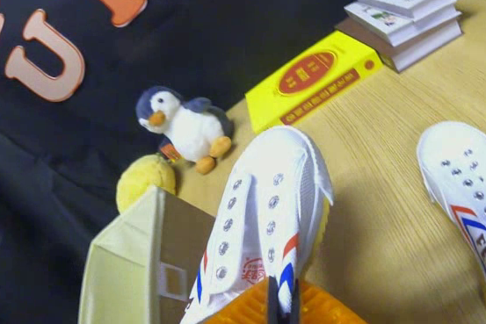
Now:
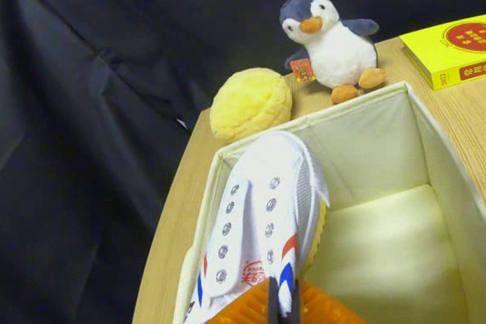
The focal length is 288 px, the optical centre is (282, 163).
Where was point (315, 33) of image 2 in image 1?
[164, 124]
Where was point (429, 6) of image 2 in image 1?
[280, 49]
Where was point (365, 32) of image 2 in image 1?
[202, 109]
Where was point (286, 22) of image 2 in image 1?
[140, 121]
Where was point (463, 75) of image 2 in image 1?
[289, 121]
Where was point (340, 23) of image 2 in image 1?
[181, 107]
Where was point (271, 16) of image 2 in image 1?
hidden
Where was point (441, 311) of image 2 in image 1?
out of view
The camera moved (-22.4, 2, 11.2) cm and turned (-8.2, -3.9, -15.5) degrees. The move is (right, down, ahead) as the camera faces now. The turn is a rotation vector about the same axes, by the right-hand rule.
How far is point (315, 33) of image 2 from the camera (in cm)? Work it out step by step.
Match in image 1: (164, 124)
Lens distortion: too large to triangulate
Depth by eye ≈ 44.3 cm
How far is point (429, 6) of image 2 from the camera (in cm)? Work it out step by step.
Match in image 1: (280, 49)
Lens distortion: too large to triangulate
Depth by eye ≈ 56.5 cm
